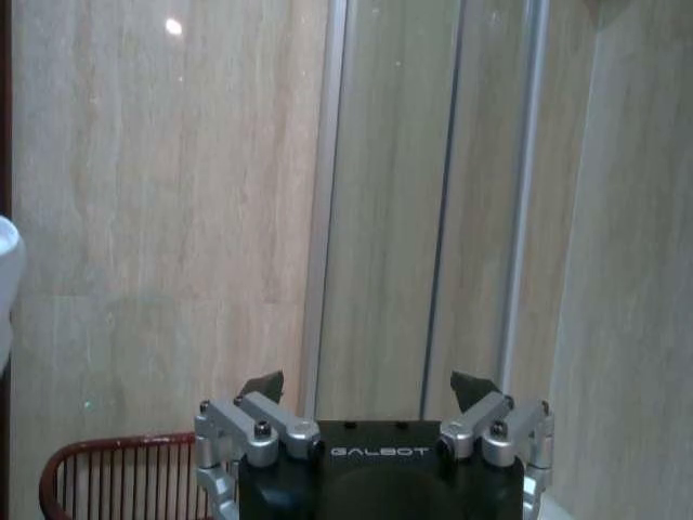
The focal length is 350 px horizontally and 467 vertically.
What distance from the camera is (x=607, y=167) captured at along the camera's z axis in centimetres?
100.2

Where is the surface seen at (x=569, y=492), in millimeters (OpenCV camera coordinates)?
(622, 495, 1009)

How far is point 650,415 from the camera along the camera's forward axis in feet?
2.84

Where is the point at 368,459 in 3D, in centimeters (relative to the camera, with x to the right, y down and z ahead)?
(0.6, 5.5, 13.0)

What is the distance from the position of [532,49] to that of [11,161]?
740 mm

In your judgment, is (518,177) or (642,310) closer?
(518,177)

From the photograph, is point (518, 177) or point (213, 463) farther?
point (518, 177)

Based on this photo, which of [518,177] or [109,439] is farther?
[109,439]

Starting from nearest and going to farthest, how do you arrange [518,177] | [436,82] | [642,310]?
1. [518,177]
2. [436,82]
3. [642,310]

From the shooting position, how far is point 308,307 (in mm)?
739

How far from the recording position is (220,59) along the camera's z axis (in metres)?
0.66

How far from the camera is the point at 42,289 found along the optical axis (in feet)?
1.92

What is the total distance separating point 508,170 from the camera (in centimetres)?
37.2

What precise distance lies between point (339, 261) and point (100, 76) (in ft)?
1.60

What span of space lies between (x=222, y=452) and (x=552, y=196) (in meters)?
1.14

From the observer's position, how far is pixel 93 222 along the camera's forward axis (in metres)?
0.60

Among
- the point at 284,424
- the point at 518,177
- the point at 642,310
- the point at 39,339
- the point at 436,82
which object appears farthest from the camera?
the point at 642,310

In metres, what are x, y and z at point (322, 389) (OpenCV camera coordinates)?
(-0.063, 0.201, 0.750)

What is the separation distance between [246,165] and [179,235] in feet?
0.53

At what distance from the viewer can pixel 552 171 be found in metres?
1.05

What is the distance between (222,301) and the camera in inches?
27.67

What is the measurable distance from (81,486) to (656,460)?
1239 mm

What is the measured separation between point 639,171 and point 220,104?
3.421ft
